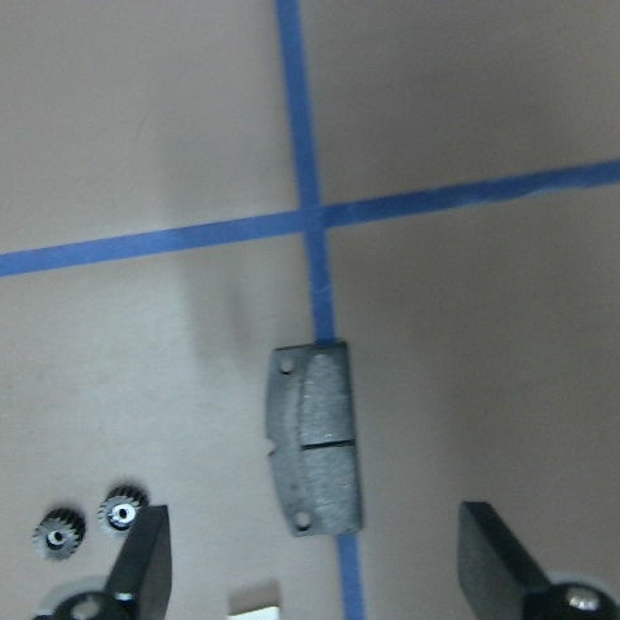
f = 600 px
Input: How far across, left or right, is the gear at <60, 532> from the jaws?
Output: 10.8 centimetres to the left
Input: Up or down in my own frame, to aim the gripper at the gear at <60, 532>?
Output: down
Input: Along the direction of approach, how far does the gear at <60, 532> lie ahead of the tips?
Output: 10.9 centimetres
